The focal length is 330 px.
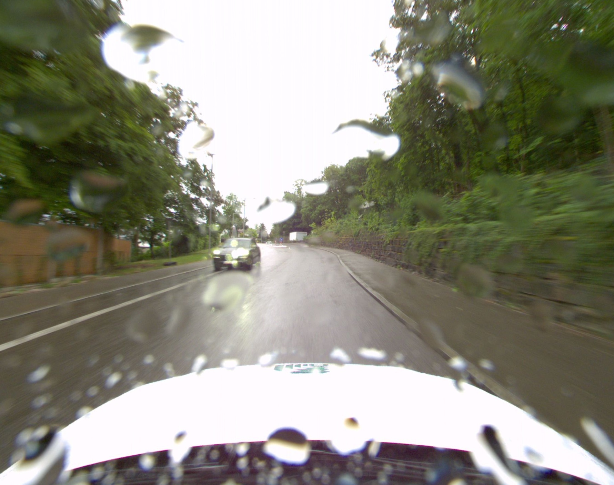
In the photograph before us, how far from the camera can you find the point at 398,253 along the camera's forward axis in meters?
17.6

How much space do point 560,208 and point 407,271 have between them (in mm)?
8328

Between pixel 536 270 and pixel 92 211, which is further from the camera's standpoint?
pixel 92 211

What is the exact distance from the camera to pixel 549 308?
6.08 metres

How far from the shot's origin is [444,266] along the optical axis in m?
11.1

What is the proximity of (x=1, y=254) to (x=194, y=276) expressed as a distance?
6540 millimetres

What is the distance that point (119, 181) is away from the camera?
11542 millimetres

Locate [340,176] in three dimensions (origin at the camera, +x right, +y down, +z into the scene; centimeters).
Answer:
(758, -1523, 7768)

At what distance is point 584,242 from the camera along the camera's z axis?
5384mm

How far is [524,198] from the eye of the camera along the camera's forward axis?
27.5 ft

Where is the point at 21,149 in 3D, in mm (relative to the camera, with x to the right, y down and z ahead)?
(-7835, -2518, 8864)

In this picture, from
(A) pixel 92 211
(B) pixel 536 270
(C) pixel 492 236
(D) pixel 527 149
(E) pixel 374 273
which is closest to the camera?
(B) pixel 536 270

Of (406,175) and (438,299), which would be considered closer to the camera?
(438,299)

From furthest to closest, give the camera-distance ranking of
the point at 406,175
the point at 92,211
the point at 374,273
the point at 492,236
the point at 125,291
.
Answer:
the point at 406,175 → the point at 374,273 → the point at 92,211 → the point at 125,291 → the point at 492,236

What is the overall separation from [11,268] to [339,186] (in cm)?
7358

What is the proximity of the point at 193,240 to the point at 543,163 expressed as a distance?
31.1 m

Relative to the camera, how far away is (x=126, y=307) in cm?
765

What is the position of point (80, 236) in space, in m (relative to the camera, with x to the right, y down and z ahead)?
(-8.23, -0.21, 11.85)

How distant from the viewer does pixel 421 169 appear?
98.9 feet

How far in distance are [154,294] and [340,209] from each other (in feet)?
233

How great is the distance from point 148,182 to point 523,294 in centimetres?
1498

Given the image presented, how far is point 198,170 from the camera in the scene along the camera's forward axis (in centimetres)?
3243

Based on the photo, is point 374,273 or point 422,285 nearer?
point 422,285
